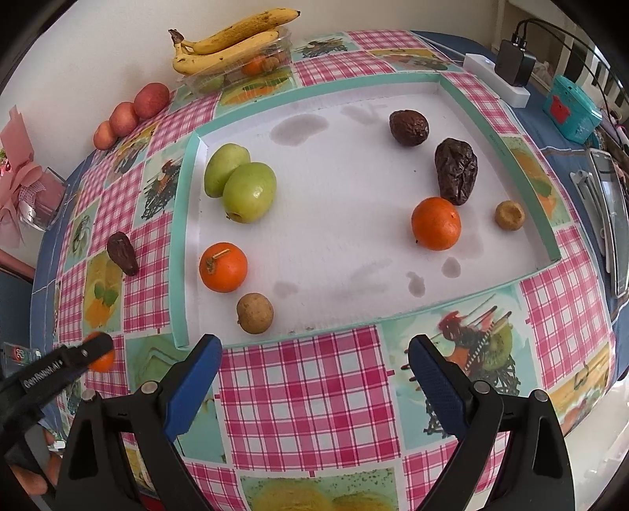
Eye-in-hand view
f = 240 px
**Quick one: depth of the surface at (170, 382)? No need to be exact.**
0.07 m

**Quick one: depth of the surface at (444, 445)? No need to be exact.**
0.11 m

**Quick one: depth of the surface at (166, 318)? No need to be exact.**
0.18 m

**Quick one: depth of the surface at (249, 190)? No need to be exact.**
0.16 m

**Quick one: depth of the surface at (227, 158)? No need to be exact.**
0.17 m

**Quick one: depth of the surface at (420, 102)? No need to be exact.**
0.20 m

